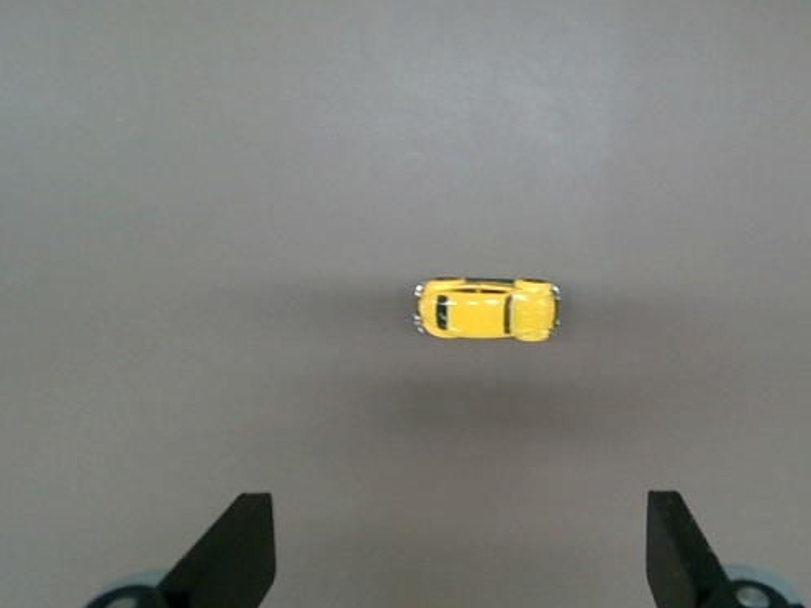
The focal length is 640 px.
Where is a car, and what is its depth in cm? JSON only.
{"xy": [485, 307], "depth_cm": 45.3}
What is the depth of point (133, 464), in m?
0.529
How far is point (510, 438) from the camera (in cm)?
52.5
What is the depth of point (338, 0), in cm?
46.9
